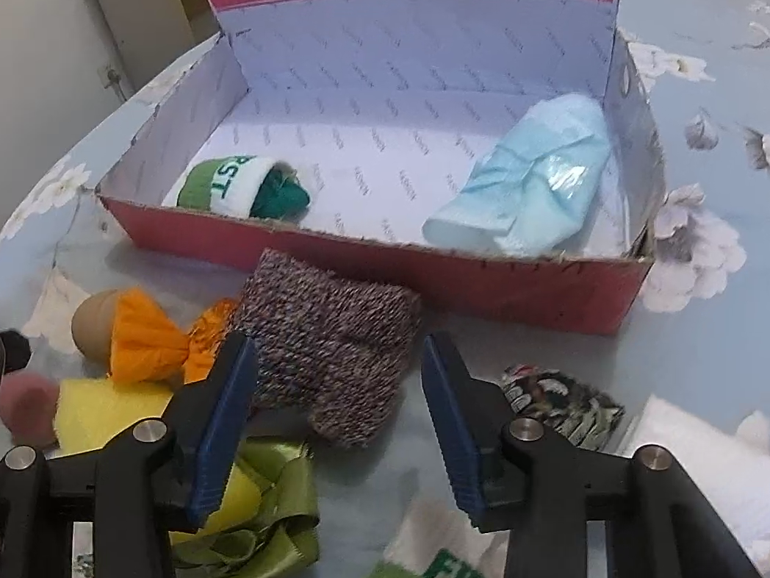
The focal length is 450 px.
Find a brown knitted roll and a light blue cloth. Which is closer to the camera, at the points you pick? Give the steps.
Brown knitted roll: at (333, 344), depth ≈ 14.7 cm
Light blue cloth: at (531, 174), depth ≈ 18.6 cm
Depths: 14.7 < 18.6
Closer to the camera: brown knitted roll
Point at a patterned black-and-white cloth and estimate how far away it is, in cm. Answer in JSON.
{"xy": [561, 407], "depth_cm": 11.6}
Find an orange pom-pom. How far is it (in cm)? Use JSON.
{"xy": [153, 336], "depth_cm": 16.5}
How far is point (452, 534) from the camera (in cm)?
11.2
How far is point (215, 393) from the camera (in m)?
0.088
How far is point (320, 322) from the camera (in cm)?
14.9
